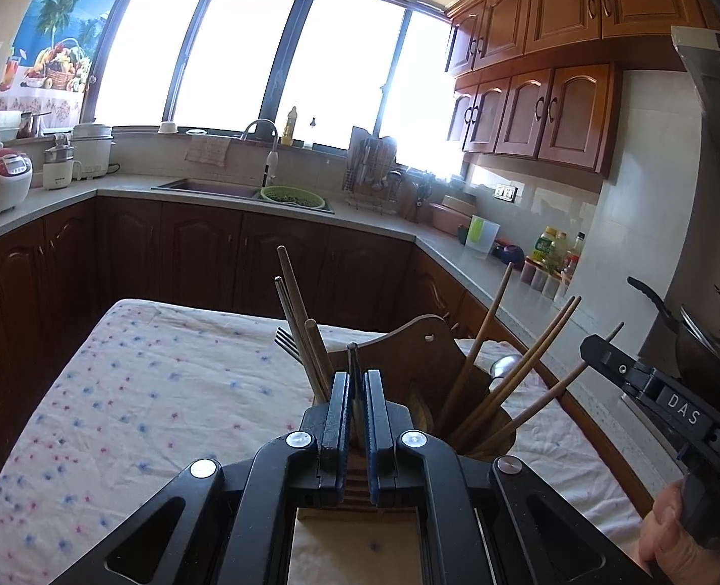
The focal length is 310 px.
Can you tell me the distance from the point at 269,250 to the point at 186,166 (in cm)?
83.2

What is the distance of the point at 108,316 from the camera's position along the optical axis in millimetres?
367

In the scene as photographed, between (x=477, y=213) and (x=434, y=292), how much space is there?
3.200 ft

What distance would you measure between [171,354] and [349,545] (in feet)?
1.035

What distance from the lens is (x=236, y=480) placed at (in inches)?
2.43

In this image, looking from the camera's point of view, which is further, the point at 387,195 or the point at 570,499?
the point at 387,195

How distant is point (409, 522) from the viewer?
231mm

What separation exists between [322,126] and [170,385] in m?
1.738

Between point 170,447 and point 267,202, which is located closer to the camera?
point 170,447

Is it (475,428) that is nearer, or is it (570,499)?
(475,428)

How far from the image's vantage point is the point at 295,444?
0.073m

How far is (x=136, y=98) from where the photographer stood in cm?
130.1

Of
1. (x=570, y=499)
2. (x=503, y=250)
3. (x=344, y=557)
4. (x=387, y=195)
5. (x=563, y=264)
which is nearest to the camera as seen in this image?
(x=344, y=557)

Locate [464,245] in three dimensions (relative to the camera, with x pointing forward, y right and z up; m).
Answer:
(1.368, 0.481, 0.216)

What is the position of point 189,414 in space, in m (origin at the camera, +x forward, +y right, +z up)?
(0.280, -0.183, -0.130)

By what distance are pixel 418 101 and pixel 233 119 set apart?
1.148 m

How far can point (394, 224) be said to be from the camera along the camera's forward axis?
140.5 cm

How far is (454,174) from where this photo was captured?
1845 millimetres

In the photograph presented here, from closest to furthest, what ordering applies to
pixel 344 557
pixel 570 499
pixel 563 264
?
1. pixel 344 557
2. pixel 570 499
3. pixel 563 264

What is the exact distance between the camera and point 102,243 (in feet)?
3.301

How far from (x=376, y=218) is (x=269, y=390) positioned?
116.8 centimetres

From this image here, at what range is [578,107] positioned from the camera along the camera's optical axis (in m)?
0.721

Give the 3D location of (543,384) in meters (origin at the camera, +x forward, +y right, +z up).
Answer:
(0.518, 0.364, -0.178)
